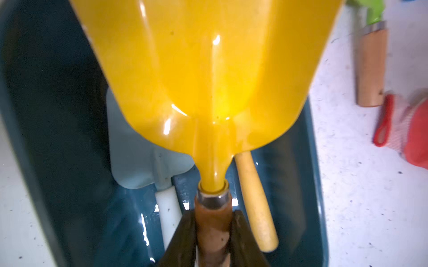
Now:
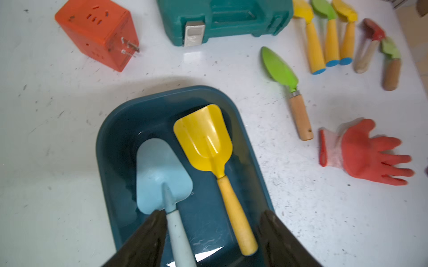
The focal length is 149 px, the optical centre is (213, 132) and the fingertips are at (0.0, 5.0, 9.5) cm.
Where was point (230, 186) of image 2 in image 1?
[251, 161]
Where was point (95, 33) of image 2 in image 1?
out of view
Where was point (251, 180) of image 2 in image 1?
[288, 159]
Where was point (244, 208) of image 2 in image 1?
[266, 192]
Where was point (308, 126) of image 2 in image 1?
[380, 86]
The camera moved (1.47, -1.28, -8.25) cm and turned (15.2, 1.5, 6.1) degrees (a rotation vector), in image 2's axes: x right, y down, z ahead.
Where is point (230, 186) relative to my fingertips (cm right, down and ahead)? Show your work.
Same point in image 1: (251, 161)
Lens distortion: small
Corrected for the turn = (251, 161) rotated by (-15.2, -1.5, -6.1) degrees = (255, 200)
Parallax in x = 255 - 230 = 25 px
Pixels from centre = 255 - 213 = 42 px
Depth = (focal length · move right - pixels from centre · move ahead) / parallax = (149 · 1.47 - 42 · (-8.25)) / 25 = (219.03 - (-346.5)) / 25 = 565.53 / 25 = 22.6 cm
Right of the camera ≈ 2.5 cm
Down from the camera ≈ 7.5 cm
From the fingertips = (right, down, depth) - fingertips = (2.5, 7.5, 22.6) - (0.0, 5.0, 9.5) = (2.5, 2.5, 13.1) cm
Between the fingers? no
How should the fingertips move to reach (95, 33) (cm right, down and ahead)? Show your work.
Same point in image 1: out of view, so can't triangulate
Depth by eye ≈ 17.7 cm
Right of the camera ≈ -14.0 cm
Down from the camera ≈ -11.1 cm
From the fingertips = (right, down, depth) - fingertips = (-14.0, -11.1, 17.7) - (0.0, 5.0, 9.5) = (-14.0, -16.1, 8.2) cm
Between the fingers? no
